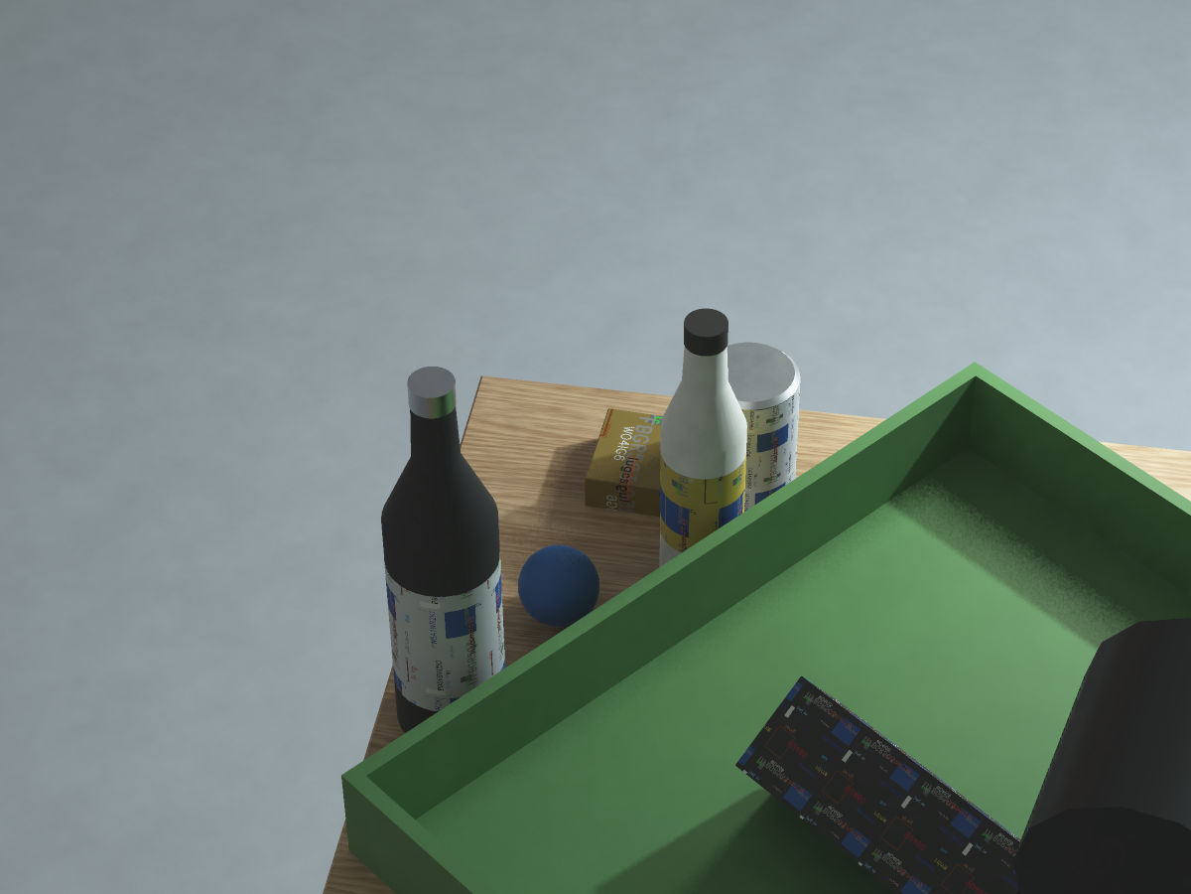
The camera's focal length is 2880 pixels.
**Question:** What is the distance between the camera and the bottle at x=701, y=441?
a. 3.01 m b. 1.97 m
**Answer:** b

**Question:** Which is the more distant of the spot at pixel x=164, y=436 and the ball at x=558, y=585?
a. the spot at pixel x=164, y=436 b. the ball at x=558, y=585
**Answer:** a

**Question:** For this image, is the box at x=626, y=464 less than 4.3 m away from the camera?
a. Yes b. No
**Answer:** a

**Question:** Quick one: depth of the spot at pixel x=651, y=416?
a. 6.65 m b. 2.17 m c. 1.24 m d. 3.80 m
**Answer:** b

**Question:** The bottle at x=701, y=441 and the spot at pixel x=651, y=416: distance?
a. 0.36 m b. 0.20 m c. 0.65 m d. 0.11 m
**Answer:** b

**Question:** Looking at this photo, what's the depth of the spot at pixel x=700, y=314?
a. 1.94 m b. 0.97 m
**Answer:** a

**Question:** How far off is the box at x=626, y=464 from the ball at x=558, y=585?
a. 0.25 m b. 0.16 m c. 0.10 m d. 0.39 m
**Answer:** b

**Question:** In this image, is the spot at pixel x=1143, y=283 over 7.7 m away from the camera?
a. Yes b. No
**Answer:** b

